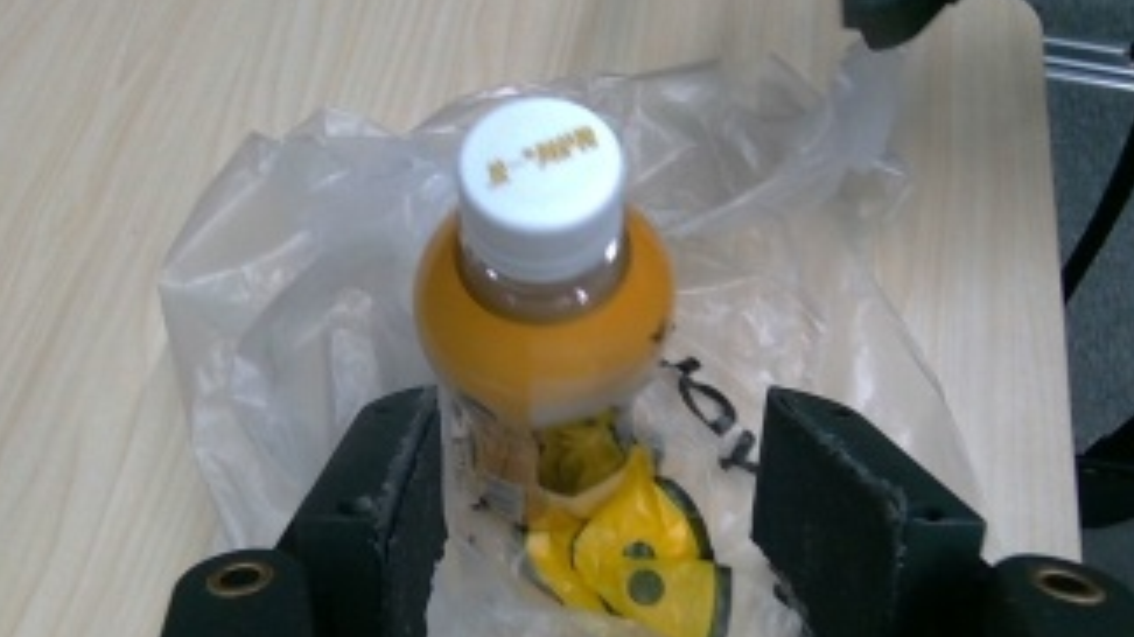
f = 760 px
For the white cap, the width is 2.8 centimeters.
